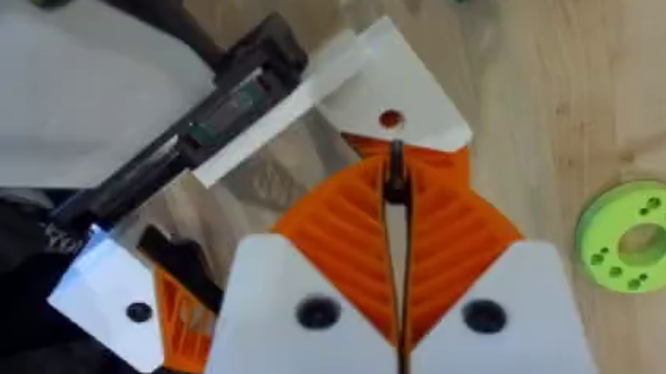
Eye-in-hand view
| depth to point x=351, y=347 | 13.3cm |
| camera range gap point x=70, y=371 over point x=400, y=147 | 159.0cm |
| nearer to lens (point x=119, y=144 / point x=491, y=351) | point x=491, y=351 |
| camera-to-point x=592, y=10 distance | 35.5cm |
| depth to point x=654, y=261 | 41.6cm |
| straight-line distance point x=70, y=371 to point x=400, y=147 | 185.5cm |
